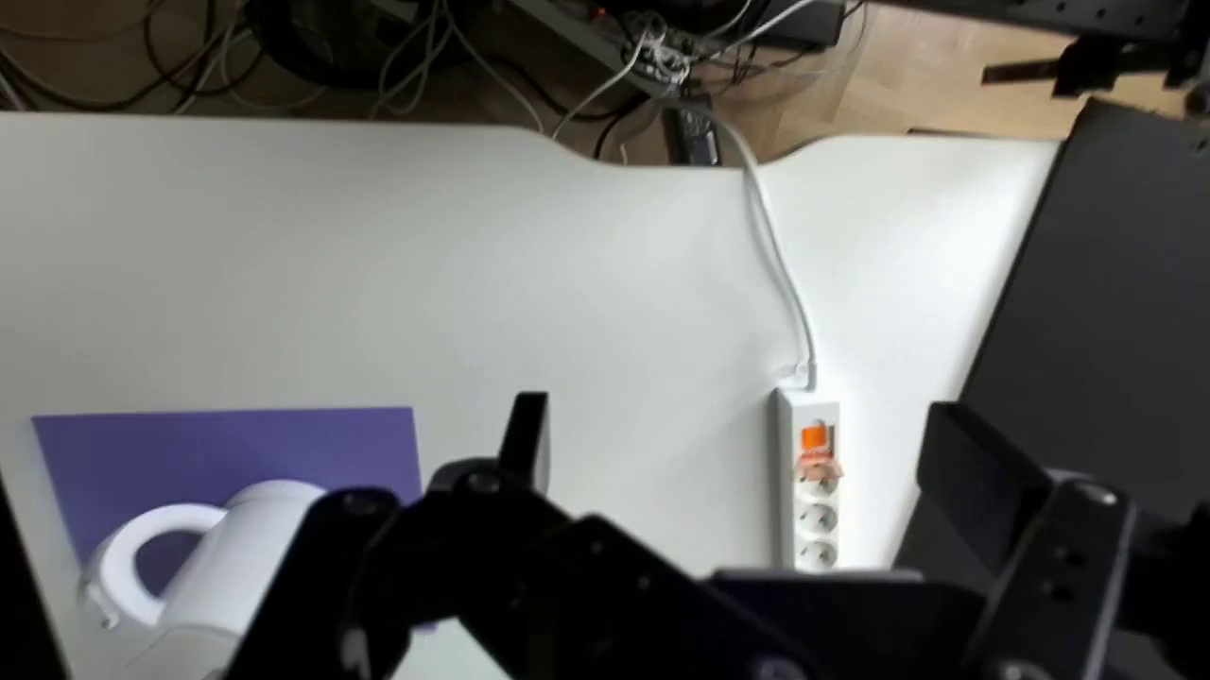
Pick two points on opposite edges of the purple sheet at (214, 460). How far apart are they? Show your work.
Real span ≈ 32.9 cm
Edge pixels: (56, 490), (413, 423)
Span in the image = √((413 − 56)² + (490 − 423)²) = 363 px
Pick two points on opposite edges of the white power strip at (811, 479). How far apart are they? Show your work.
Real span ≈ 5.9 cm
Edge pixels: (775, 480), (838, 479)
Span in the image = √((838 − 775)² + (480 − 479)²) = 63 px
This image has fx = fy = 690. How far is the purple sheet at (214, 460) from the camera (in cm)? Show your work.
Depth = focal length × real span / span in the image = 690 × 32.9 / 363 = 62.5 cm
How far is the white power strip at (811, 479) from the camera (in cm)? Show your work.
Depth = focal length × real span / span in the image = 690 × 5.9 / 63 = 64.6 cm
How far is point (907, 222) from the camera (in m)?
0.604
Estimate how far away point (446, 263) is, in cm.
58.4
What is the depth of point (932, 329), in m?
0.641
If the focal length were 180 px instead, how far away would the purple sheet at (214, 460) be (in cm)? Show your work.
Depth = focal length × real span / span in the image = 180 × 32.9 / 363 = 16.3 cm
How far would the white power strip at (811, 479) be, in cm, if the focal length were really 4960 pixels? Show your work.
Depth = focal length × real span / span in the image = 4960 × 5.9 / 63 = 464.5 cm
